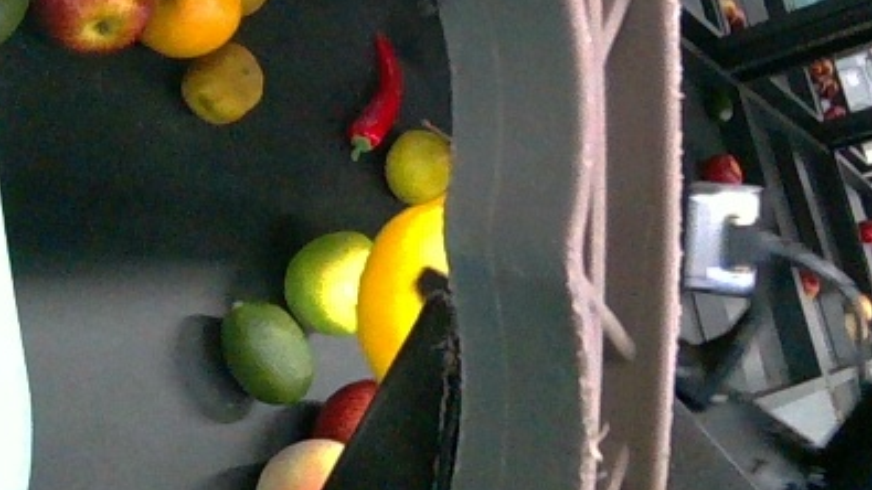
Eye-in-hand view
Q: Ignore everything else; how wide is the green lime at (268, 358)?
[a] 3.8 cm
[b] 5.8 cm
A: [b] 5.8 cm
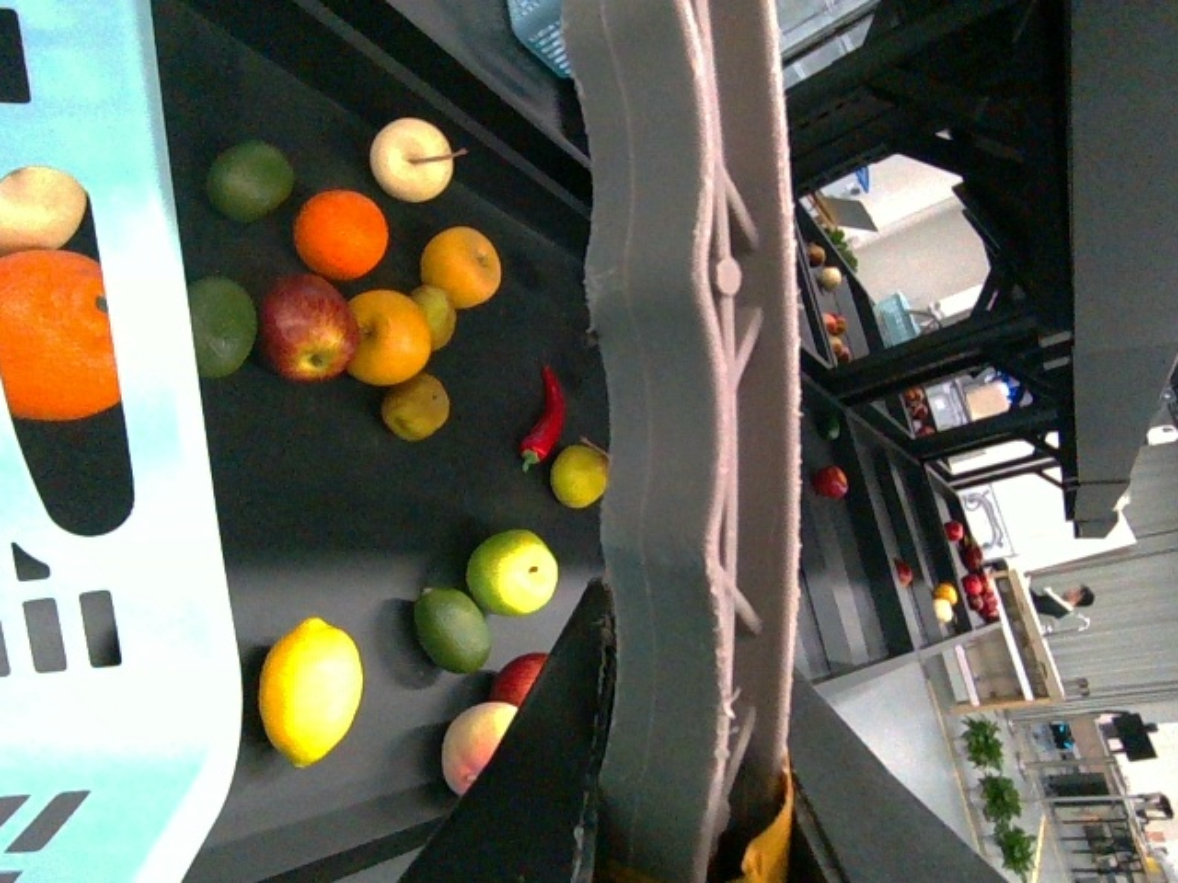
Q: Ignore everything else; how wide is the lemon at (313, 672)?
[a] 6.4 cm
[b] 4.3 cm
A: [a] 6.4 cm
